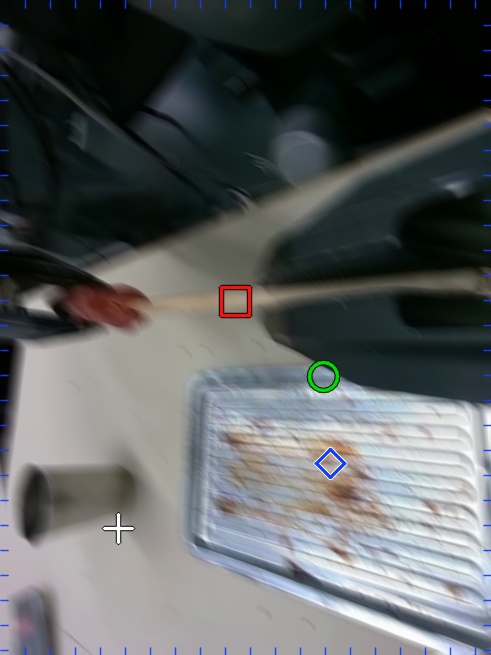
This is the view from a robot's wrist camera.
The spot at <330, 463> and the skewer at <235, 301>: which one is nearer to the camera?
the skewer at <235, 301>

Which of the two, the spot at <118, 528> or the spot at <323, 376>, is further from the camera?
the spot at <118, 528>

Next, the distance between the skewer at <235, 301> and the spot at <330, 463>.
17.4cm

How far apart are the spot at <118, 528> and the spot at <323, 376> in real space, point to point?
28.2cm

